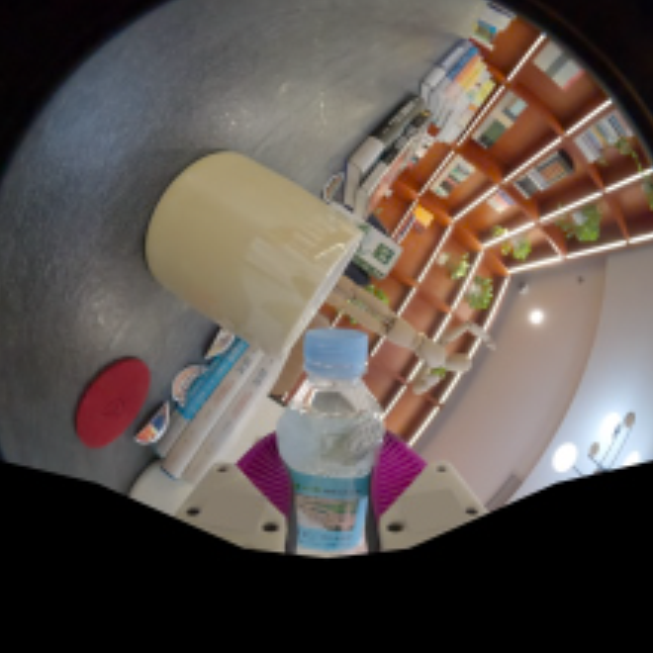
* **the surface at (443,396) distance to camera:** 223 centimetres
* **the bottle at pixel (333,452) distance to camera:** 10 centimetres
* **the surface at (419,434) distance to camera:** 222 centimetres
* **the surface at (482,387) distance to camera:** 203 centimetres
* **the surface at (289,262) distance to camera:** 9 centimetres
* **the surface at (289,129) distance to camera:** 14 centimetres
